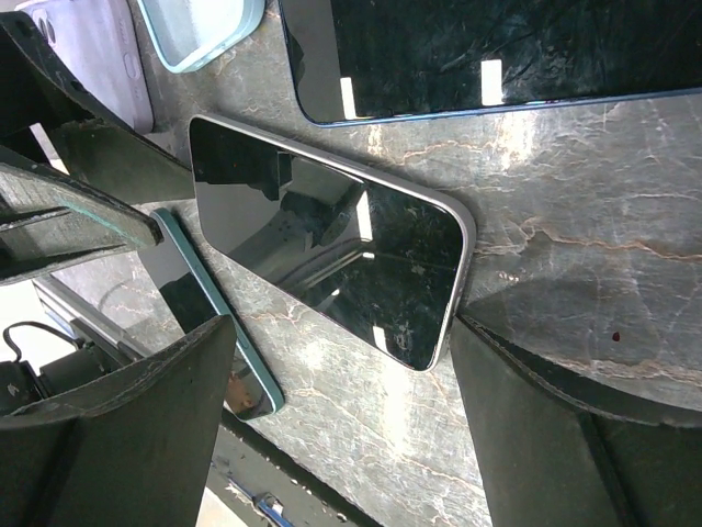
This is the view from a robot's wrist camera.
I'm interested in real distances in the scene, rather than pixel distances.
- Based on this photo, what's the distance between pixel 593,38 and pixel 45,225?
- 20.6 centimetres
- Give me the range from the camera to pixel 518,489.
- 9.3 centimetres
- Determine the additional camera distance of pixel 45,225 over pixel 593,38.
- 9.2 centimetres
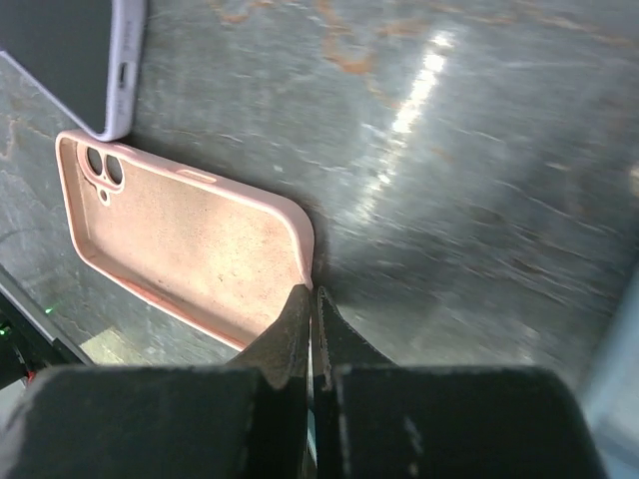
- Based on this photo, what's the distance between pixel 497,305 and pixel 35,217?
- 29.9 centimetres
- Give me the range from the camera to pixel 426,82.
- 10.4 centimetres
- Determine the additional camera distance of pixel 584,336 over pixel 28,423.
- 7.4 centimetres
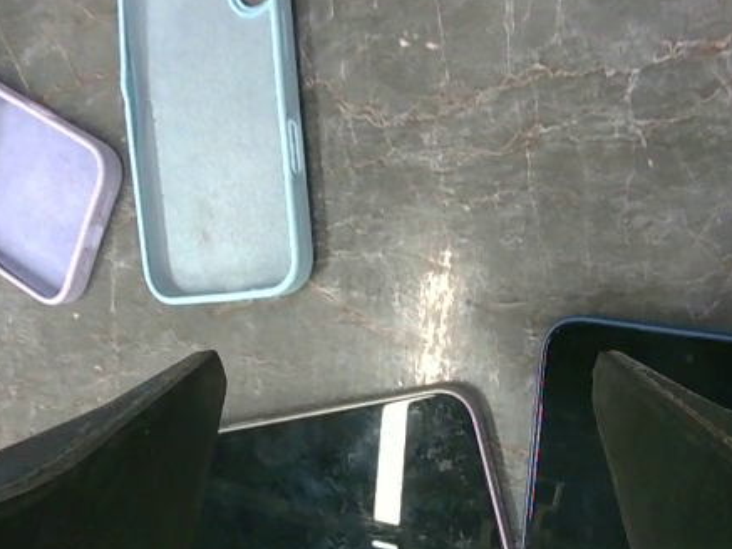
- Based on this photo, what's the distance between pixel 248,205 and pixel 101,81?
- 9.8 centimetres
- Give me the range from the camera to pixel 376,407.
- 23.0 centimetres
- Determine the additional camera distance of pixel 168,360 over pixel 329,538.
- 4.2 centimetres
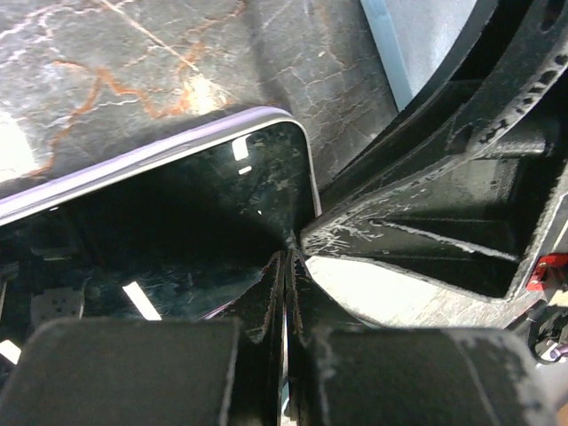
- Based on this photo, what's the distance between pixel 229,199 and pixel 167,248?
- 2.8 centimetres
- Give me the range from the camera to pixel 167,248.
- 12.4 centimetres
